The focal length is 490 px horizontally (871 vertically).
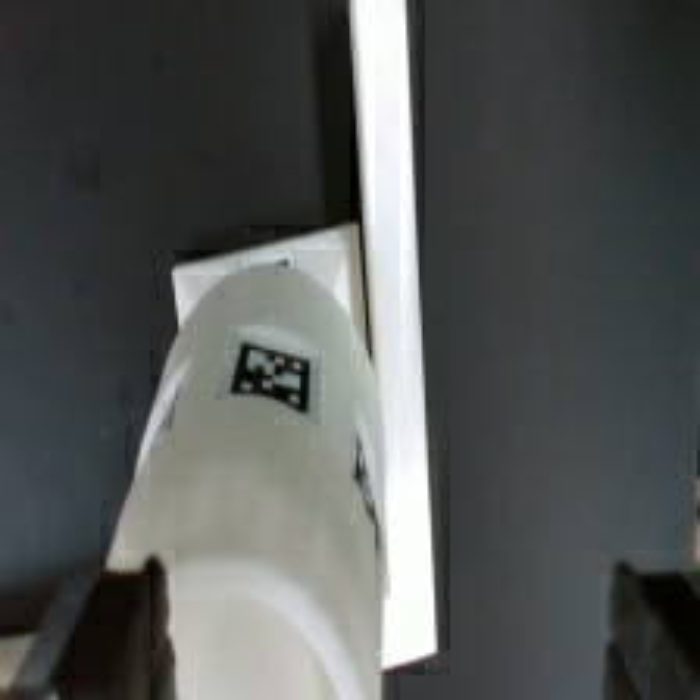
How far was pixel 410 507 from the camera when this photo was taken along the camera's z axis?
220mm

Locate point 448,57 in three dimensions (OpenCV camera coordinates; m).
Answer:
(0.043, -0.074, 0.226)

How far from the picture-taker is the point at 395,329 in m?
0.208

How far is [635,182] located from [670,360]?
0.056 meters

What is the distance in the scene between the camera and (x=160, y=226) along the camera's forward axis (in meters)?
0.227

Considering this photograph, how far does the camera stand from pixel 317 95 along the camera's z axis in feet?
0.735

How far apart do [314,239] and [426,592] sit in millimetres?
104

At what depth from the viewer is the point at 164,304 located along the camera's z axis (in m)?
0.231

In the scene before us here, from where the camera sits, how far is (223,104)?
0.222 meters

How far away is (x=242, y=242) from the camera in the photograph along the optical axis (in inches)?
9.05

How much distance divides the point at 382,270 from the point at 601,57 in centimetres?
12.1

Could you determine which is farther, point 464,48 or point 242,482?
point 464,48

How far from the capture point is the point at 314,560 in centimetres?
9.7

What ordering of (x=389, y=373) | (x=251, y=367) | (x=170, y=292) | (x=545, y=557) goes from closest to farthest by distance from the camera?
1. (x=251, y=367)
2. (x=389, y=373)
3. (x=170, y=292)
4. (x=545, y=557)

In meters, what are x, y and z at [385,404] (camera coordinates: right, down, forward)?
(0.013, 0.015, 0.212)

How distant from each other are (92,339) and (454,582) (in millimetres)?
191

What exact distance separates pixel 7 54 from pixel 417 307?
0.188m

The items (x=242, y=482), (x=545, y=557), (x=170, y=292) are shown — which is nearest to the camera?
(x=242, y=482)

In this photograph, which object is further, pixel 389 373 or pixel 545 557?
pixel 545 557

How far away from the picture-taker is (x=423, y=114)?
0.228m

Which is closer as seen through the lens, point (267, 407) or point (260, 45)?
point (267, 407)

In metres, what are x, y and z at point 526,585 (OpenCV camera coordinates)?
(0.090, 0.072, 0.261)

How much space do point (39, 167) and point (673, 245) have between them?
29.9cm
